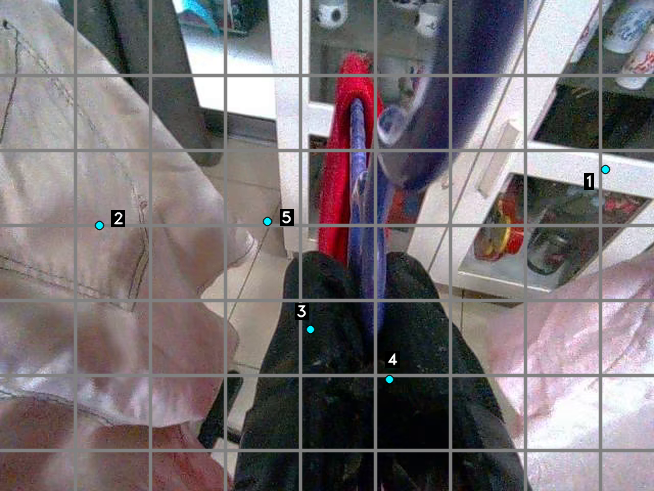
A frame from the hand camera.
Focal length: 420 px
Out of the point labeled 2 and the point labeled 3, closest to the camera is the point labeled 3.
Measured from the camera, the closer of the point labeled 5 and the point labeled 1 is the point labeled 1.
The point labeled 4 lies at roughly 6.4 centimetres from the camera.
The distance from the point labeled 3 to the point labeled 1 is 80.2 centimetres.
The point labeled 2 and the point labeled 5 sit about 89.5 centimetres from each other.
